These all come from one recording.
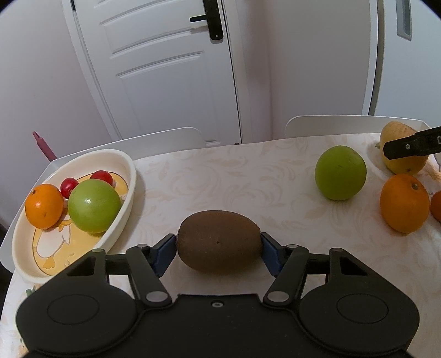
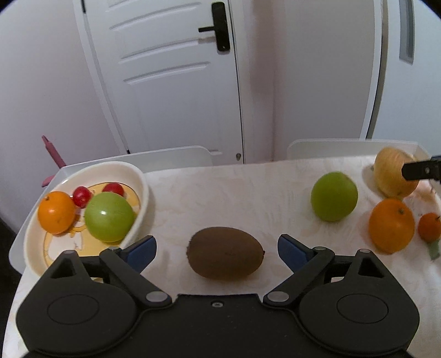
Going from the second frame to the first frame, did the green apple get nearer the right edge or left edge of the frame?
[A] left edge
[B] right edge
A
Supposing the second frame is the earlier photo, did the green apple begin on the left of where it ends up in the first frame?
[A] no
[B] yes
A
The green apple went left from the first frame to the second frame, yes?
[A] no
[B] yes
A
